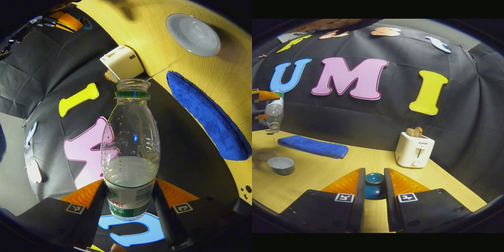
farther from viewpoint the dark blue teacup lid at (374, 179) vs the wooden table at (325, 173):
the wooden table
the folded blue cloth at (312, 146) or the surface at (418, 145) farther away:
the folded blue cloth at (312, 146)
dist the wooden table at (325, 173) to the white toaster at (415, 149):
13.3 inches
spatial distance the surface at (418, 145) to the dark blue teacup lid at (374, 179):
12.6 inches
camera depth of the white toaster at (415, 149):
15.9 inches
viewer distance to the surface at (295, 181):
8.0 inches
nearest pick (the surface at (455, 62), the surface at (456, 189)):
the surface at (456, 189)
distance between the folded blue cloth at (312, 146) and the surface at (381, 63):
24.7 inches
